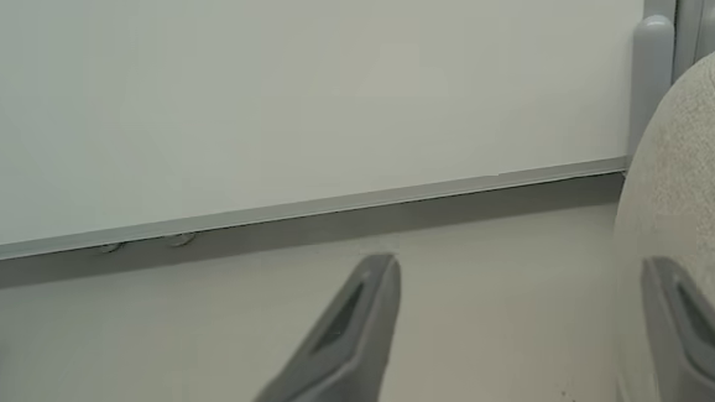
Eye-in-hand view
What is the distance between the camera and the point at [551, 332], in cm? approx. 57.8 cm
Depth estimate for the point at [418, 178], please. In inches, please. approx. 27.0 in
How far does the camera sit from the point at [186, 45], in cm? approx. 61.6 cm
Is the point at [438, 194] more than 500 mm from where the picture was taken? yes
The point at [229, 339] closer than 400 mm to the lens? no
